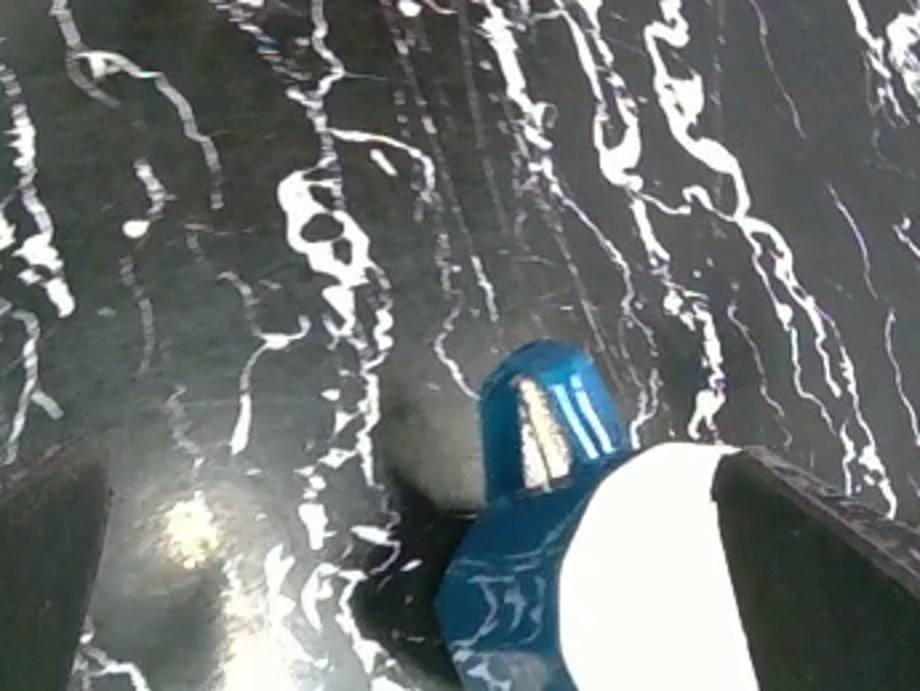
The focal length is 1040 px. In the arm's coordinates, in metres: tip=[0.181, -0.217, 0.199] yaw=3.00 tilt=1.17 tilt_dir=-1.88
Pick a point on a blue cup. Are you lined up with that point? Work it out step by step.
Blue cup: pixel (604, 598)
Going straight down, the gripper lands at: (194, 539)
Offset right in the image: about 0.076 m
Offset up in the image: about -0.017 m
Image right, in the arm's axes = (cos(yaw), sin(yaw)) = (cos(3.00), sin(3.00)) = (-0.990, 0.141)
Image up, in the arm's axes = (-sin(yaw), cos(yaw)) = (-0.141, -0.990)
Move = offset right * image right + offset up * image up = 0.076 * (-0.990, 0.141) + (-0.017) * (-0.141, -0.990) = (-0.073, 0.028) m
New position = tip + move = (0.181, -0.217) + (-0.073, 0.028) = (0.108, -0.189) m
Distance to move = sqrt((-0.073)^2 + 0.028^2) = 0.078 m
Lined up (within 0.02 m)? 0.078 >= 0.02, so no
